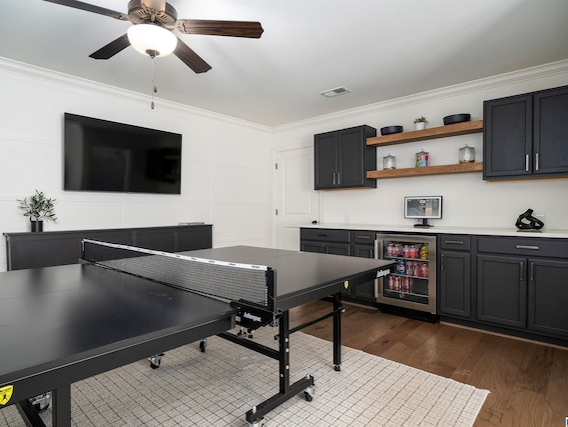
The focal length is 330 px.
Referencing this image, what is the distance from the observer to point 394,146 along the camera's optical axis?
15.5 feet

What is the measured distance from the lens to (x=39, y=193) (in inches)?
137

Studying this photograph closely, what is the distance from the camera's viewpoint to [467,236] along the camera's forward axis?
3.58m

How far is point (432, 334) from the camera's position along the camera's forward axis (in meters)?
3.45

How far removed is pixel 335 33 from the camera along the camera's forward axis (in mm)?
2899

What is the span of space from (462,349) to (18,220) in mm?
4593

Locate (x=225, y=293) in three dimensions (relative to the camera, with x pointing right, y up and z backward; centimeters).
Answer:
(-27, -37, -150)

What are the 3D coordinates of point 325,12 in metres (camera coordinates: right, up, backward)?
(0.32, 1.57, -2.59)

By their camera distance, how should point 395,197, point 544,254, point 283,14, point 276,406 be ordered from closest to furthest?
point 276,406 < point 283,14 < point 544,254 < point 395,197

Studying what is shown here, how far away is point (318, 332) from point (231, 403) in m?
1.47

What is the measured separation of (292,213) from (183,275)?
421 cm

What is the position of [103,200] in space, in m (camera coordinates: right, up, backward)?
(-2.24, 0.16, -3.99)

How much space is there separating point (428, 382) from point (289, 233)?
12.3 ft

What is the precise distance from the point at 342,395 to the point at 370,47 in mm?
2984

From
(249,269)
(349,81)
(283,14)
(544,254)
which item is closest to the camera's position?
(249,269)

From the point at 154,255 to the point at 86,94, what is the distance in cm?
286

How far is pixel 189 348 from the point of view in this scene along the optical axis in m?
2.99

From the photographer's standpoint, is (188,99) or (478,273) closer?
(478,273)

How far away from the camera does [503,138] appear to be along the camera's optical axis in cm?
355

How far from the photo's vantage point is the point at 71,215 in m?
3.73

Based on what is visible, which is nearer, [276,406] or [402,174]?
[276,406]

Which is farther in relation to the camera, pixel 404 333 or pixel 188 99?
pixel 188 99

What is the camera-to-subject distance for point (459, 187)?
417 centimetres
